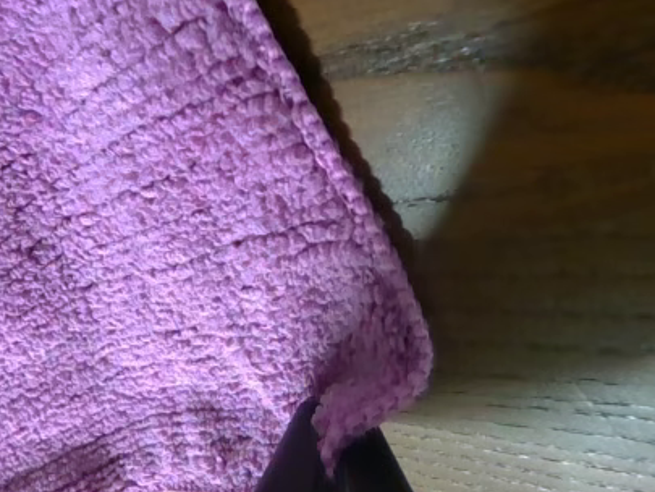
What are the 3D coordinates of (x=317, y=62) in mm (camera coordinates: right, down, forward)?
(-1, -21, 61)

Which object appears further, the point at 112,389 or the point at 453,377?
the point at 112,389

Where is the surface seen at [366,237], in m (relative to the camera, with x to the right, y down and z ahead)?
(0.005, -0.001, 0.070)

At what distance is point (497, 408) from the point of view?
79 millimetres

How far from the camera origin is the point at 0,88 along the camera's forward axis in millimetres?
85

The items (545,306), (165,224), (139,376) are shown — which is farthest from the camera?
(139,376)

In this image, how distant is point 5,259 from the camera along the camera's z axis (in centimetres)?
10.5

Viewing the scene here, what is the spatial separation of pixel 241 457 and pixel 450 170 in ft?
0.265

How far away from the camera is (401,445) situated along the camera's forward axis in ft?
0.317

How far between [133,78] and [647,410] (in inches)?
3.23

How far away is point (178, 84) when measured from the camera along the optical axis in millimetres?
69

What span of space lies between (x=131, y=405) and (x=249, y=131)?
8.0 cm

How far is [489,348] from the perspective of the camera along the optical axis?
0.073m

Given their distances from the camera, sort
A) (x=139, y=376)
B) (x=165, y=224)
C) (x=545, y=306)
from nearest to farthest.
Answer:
1. (x=545, y=306)
2. (x=165, y=224)
3. (x=139, y=376)

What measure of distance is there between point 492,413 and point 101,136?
0.244ft

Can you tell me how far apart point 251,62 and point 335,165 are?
16 mm

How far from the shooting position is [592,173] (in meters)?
0.055

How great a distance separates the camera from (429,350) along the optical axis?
0.074 m

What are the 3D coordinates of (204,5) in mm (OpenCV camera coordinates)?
(-15, -29, 62)

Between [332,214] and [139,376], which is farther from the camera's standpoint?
[139,376]

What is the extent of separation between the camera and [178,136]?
74 millimetres

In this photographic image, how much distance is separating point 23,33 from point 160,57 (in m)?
0.026
